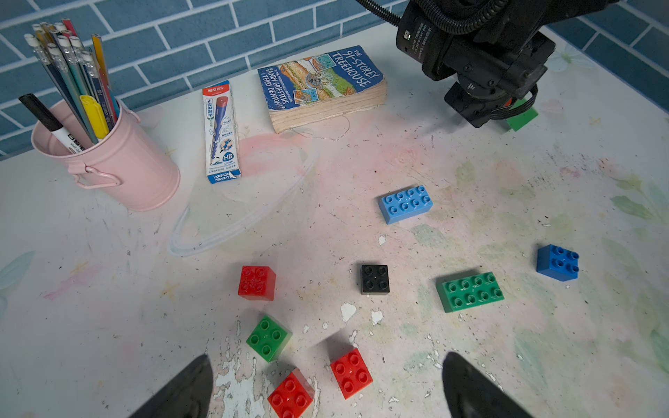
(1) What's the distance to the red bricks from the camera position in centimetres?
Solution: 23.2 cm
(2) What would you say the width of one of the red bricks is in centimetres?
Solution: 3.2 cm
